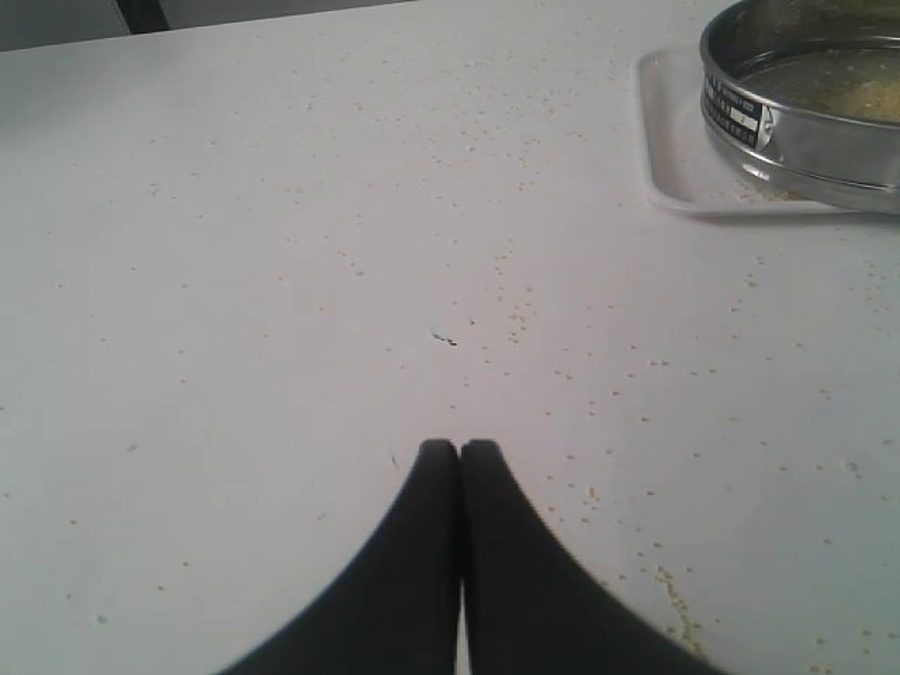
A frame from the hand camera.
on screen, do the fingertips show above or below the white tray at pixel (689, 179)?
In the photo, the fingertips are below the white tray at pixel (689, 179).
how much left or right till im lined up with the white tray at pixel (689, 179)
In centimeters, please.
Measured sideways from the fingers, the position of the white tray at pixel (689, 179) is 13.8cm right.
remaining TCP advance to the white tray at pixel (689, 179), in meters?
Along the tool axis, the white tray at pixel (689, 179) sits beyond the tool tip by 0.302m.
